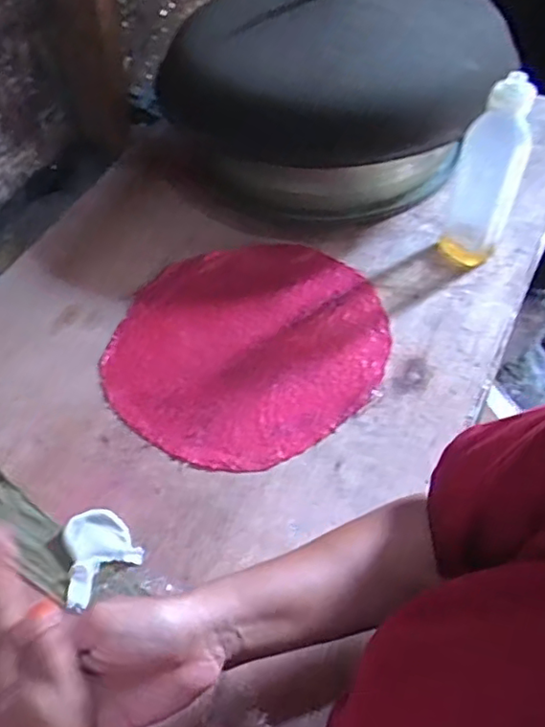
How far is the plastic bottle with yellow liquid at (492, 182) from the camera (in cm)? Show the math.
Edges: (521, 71), (458, 264)
Real span ~ 24.0 cm
Apparent span = sqrt((521 - 458)**2 + (264 - 71)**2) = 203 px
Focal length ~ 620 px
Distance = focal length * real span / apparent span = 620 * 24.0 / 203 = 73.3 cm
